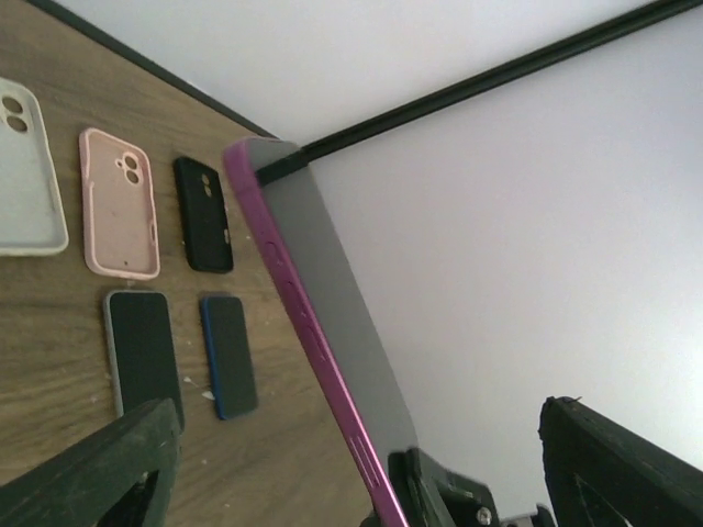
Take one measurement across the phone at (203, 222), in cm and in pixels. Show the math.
True span ≈ 15.1 cm
Edges: (195, 161), (211, 271)
Apparent span = √((211 - 195)² + (271 - 161)²) = 111 px
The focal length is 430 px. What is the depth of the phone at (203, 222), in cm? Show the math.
Distance = focal length · true span / apparent span = 430 · 15.1 / 111 = 58.5 cm
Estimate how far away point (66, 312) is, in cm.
36.2
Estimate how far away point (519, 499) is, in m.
0.799
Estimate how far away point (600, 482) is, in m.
0.076
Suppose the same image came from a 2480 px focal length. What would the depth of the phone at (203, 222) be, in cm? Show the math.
Distance = focal length · true span / apparent span = 2480 · 15.1 / 111 = 337.4 cm
